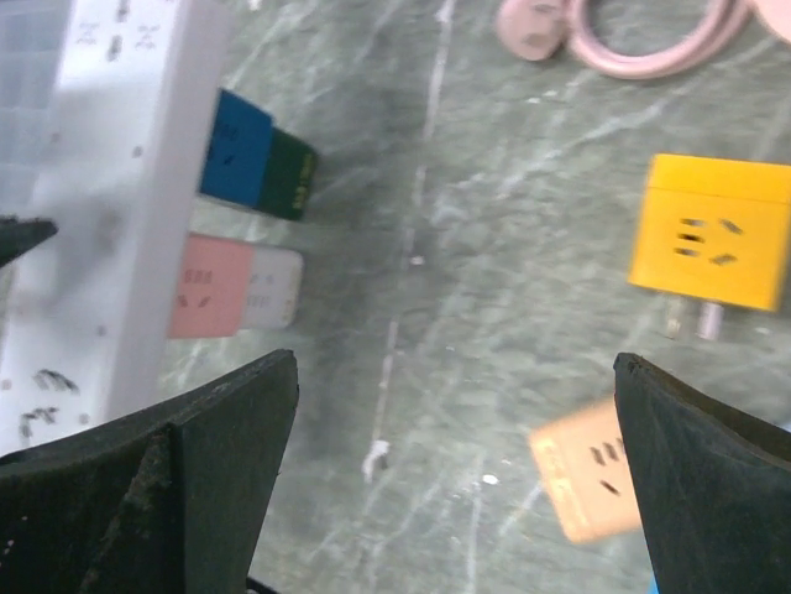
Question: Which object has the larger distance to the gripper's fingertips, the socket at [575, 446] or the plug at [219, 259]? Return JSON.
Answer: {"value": "plug"}

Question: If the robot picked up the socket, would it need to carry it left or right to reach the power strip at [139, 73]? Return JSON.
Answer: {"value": "left"}

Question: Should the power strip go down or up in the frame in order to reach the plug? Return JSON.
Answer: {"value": "down"}

